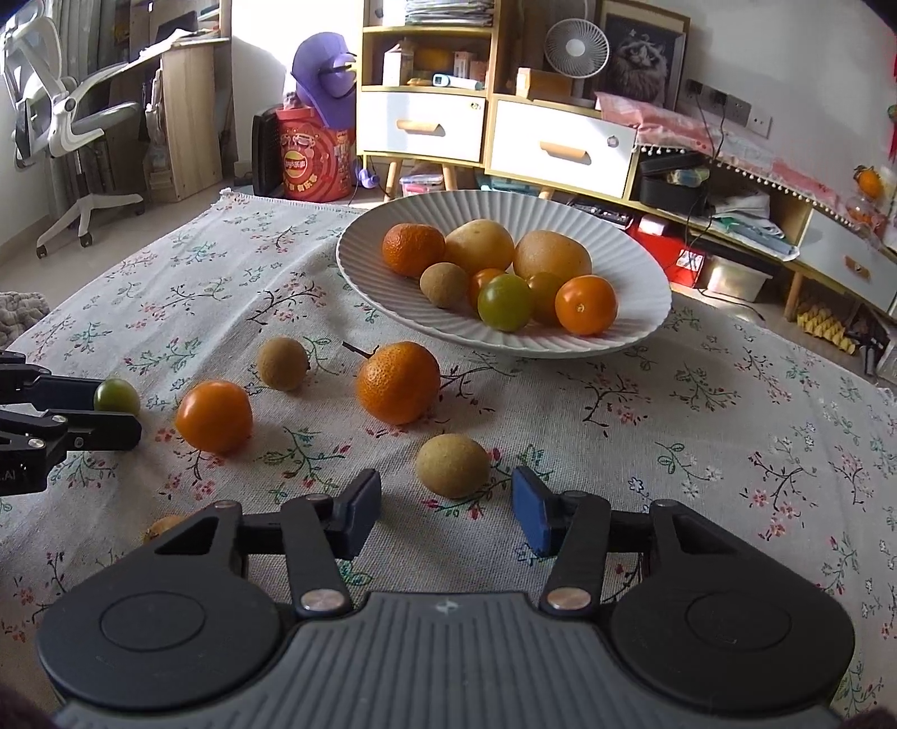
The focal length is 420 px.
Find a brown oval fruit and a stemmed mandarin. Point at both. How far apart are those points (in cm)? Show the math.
Brown oval fruit: at (453, 465), depth ≈ 14.9 cm
Stemmed mandarin: at (398, 382), depth ≈ 16.9 cm
Offset in the image plane ≈ 3.7 cm
Depth offset = 16.9 − 14.9 = 2.0 cm
Total distance = √(offset in the image plane² + depth offset²) = √(3.7² + 2.0²) = 4.2 cm
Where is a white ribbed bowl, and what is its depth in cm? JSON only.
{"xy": [644, 269], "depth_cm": 24.9}
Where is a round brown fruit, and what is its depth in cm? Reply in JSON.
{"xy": [281, 363], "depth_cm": 18.9}
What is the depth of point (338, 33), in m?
0.967
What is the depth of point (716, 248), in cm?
91.4
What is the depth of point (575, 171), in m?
0.937
